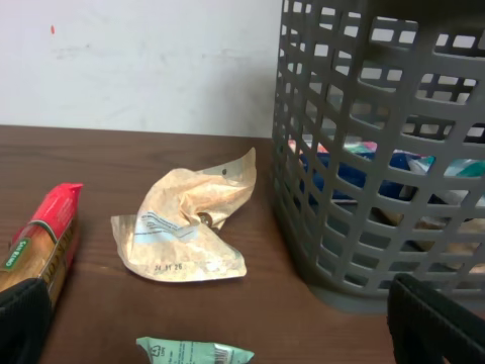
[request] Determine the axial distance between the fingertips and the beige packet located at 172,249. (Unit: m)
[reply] around 0.172 m
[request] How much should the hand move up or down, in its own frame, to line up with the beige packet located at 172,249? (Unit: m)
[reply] down by 0.115 m
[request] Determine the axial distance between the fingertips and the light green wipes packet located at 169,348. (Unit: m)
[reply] around 0.080 m
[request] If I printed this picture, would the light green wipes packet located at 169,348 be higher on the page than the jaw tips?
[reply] no
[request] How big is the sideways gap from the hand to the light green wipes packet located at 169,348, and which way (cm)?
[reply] left by 2.3 cm
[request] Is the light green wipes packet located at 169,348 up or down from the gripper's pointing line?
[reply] down
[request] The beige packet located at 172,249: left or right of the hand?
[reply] left
